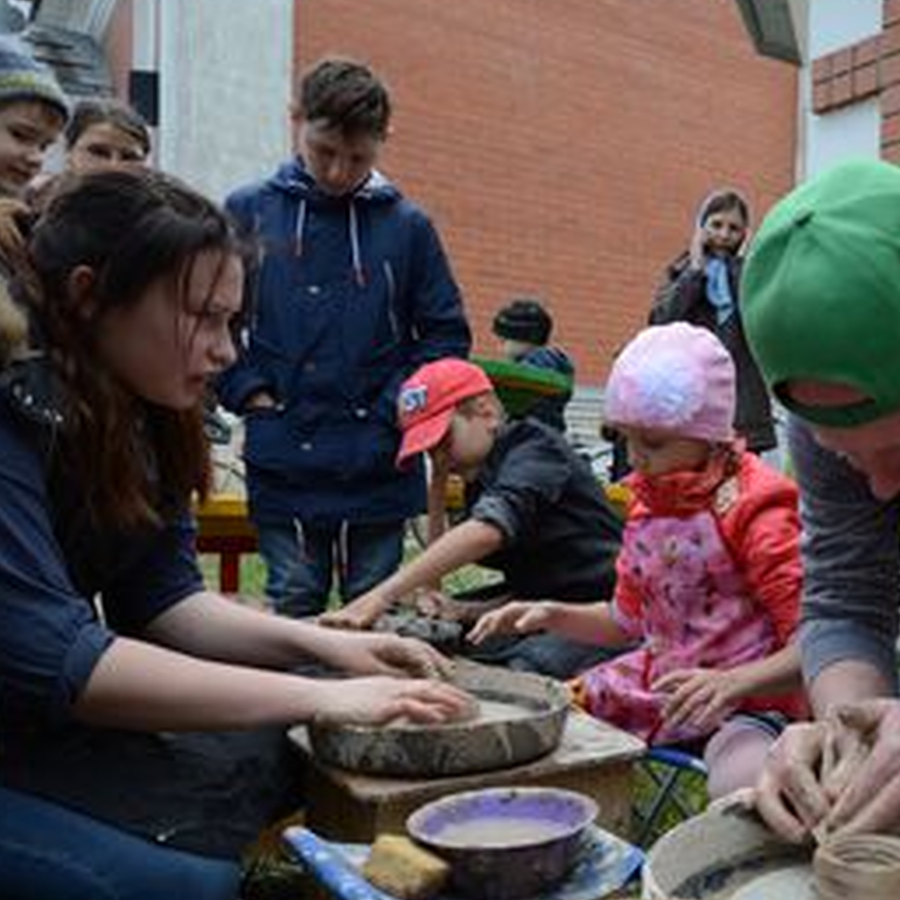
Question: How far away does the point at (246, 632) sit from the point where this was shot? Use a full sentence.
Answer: In this image, the depth of the point at (246, 632) is roughly 182.0cm.

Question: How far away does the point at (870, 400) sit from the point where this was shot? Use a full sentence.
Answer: In this image, the depth of the point at (870, 400) is roughly 127.1cm.

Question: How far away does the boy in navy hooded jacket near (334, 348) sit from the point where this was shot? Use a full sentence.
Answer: In this image, the depth of the boy in navy hooded jacket near (334, 348) is roughly 278.4cm.

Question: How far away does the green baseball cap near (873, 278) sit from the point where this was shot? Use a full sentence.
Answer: In this image, the depth of the green baseball cap near (873, 278) is roughly 122.7cm.

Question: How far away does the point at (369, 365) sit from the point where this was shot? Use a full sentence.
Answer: In this image, the depth of the point at (369, 365) is roughly 281.3cm.

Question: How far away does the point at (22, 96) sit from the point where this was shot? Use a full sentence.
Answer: In this image, the depth of the point at (22, 96) is roughly 203.4cm.

